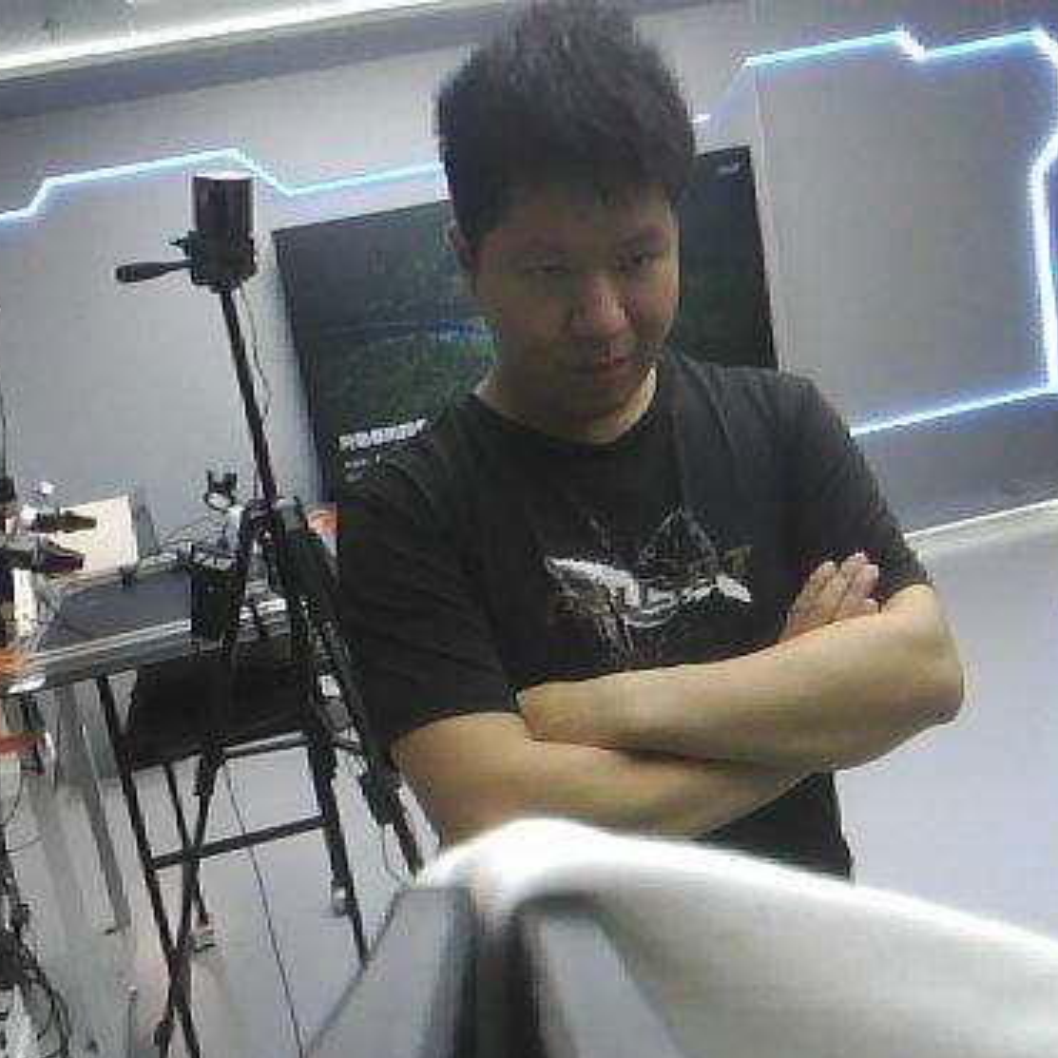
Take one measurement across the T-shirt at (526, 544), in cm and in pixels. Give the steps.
Actual span ≈ 37.4 cm
Endpoints: (342, 591), (862, 459)
Apparent span = sqrt((862 - 342)^2 + (591 - 459)^2) = 536 px
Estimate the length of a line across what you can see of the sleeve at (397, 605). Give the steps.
Actual span ≈ 9.0 cm
Endpoints: (345, 624), (468, 580)
Apparent span = sqrt((468 - 345)^2 + (624 - 580)^2) = 131 px
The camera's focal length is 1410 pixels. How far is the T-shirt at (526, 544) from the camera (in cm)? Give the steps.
Distance = focal length * actual span / apparent span = 1410 * 37.4 / 536 = 98.4 cm
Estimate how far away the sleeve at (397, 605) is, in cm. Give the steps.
Distance = focal length * actual span / apparent span = 1410 * 9.0 / 131 = 96.9 cm
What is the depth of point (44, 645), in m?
2.490
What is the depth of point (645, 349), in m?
0.882
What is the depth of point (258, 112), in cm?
463.8
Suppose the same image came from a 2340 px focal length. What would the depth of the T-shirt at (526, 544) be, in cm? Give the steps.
Distance = focal length * actual span / apparent span = 2340 * 37.4 / 536 = 163.3 cm
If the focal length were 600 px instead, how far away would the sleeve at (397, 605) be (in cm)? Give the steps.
Distance = focal length * actual span / apparent span = 600 * 9.0 / 131 = 41.2 cm
